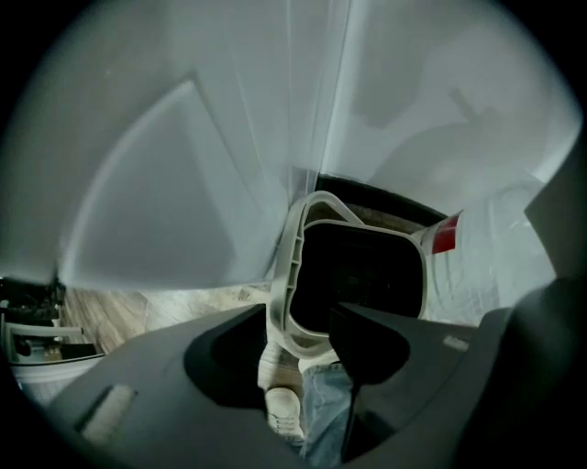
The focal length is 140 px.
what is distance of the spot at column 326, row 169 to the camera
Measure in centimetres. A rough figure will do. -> The camera is 33 cm from the spot at column 326, row 169.
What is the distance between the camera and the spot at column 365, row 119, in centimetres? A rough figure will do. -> Roughly 19 cm from the viewpoint.
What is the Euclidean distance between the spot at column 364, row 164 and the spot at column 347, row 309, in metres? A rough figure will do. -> 0.32 m or so.
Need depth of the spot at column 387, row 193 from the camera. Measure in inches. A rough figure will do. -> That's 13 in.
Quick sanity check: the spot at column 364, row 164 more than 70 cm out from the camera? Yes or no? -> No
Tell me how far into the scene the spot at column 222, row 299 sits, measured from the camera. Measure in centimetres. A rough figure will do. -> Roughly 33 cm.
